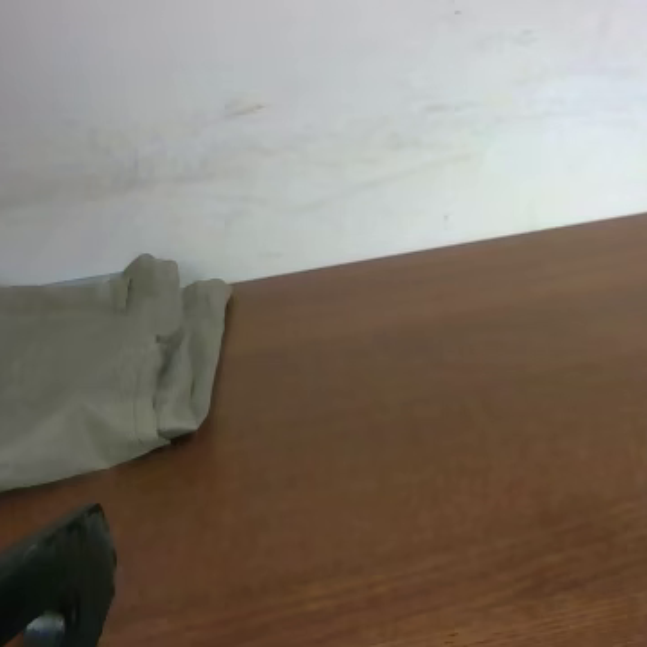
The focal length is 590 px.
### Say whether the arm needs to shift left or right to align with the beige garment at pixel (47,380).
Left

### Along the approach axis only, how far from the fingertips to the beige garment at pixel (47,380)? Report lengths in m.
0.30 m

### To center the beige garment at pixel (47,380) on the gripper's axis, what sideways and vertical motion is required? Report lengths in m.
0.26 m left; 0.15 m down

